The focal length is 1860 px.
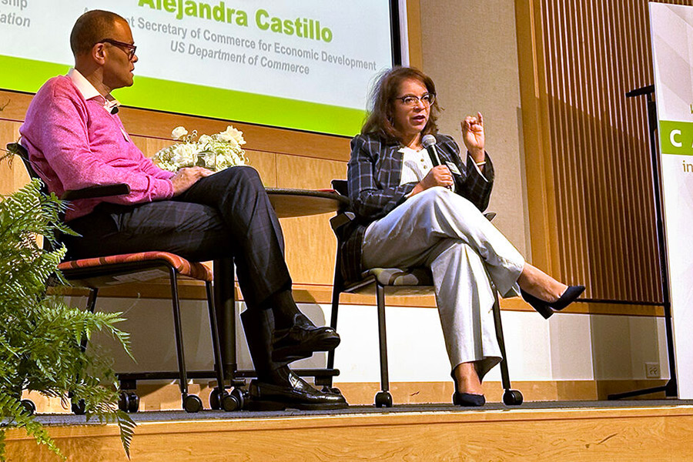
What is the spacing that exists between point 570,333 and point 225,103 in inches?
85.3

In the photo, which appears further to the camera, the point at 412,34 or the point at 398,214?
the point at 412,34

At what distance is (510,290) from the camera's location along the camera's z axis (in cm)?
541

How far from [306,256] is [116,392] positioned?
4744 millimetres

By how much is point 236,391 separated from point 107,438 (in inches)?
75.0

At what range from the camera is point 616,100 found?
32.3 ft

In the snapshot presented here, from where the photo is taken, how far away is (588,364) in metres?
8.84

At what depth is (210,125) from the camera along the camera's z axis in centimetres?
738

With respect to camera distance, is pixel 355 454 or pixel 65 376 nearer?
pixel 65 376

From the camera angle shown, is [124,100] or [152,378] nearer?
[152,378]

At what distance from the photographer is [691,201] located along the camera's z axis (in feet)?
26.9

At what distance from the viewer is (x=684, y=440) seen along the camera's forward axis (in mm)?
4582

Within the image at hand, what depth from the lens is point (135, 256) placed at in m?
4.78

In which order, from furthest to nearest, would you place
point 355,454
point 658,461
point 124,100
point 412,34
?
point 412,34, point 124,100, point 658,461, point 355,454

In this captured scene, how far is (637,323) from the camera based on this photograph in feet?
31.3

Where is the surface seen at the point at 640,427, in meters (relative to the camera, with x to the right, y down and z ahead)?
(0.70, 0.47, 4.44)

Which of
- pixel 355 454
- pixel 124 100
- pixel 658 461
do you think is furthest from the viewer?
pixel 124 100

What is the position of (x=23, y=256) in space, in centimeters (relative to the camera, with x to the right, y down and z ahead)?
(-48, 4, 277)

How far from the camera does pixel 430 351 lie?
7.70m

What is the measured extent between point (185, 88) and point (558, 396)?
230 centimetres

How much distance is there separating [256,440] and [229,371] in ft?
7.72

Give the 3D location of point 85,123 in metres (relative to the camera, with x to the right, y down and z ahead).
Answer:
(-0.70, -0.29, 4.99)

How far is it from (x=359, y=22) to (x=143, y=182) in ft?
12.1
